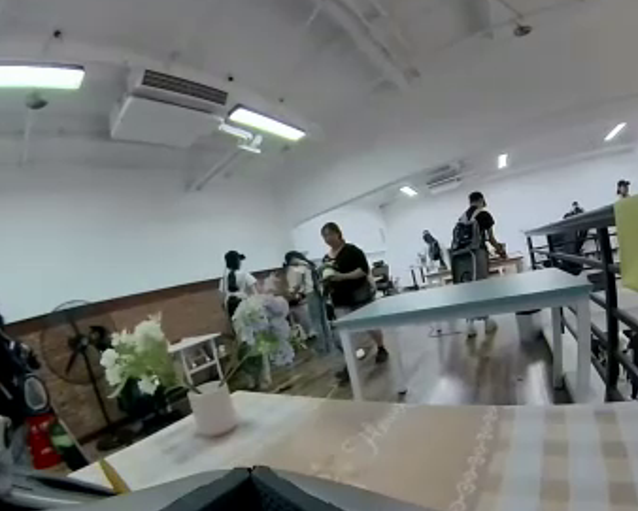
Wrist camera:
Depth of the surface at (144, 232) from the viewer in m?
2.15
Compute the norm of the vector from the surface at (372, 383) to the surface at (170, 398). Use m.
1.42
The surface at (378, 149) closer than 4 meters to the lens? True or false?
true
